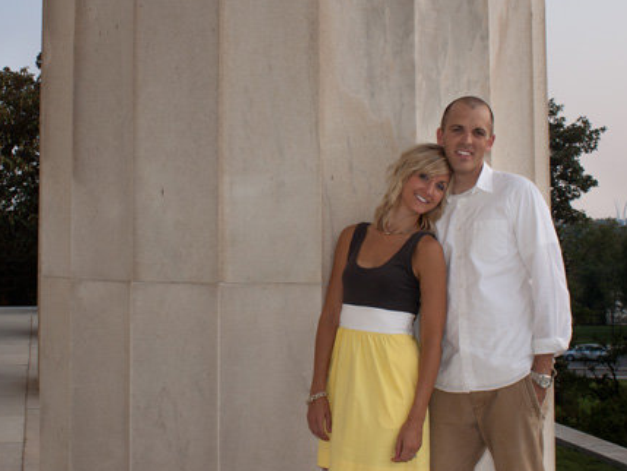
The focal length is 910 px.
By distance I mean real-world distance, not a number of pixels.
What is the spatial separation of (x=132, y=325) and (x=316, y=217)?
3.57 feet

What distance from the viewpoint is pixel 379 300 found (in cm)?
383

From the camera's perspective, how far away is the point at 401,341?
384 cm

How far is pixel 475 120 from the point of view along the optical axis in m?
3.85

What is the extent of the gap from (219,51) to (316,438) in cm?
195

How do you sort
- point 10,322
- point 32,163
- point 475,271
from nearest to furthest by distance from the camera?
point 475,271 < point 10,322 < point 32,163

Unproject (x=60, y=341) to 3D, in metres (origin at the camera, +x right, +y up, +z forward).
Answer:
(-1.44, -0.60, 5.13)

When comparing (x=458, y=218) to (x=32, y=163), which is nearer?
(x=458, y=218)

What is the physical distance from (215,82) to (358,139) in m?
0.76

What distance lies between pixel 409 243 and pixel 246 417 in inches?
51.8

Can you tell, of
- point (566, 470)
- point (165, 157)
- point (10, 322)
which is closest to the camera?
point (165, 157)

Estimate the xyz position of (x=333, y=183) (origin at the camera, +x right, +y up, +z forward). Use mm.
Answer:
(100, 255, 4479)

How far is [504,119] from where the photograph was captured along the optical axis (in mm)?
4973

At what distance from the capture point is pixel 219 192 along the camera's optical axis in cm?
445

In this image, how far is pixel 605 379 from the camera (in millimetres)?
35949

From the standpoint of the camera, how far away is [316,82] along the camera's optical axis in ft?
14.6

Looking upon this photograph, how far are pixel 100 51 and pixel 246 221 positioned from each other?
1.29m

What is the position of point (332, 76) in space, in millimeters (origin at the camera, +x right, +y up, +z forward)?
(93, 779, 4469)

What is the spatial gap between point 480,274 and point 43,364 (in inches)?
111

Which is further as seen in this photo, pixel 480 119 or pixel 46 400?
pixel 46 400

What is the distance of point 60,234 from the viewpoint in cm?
517

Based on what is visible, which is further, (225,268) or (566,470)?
(566,470)

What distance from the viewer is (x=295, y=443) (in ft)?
14.7
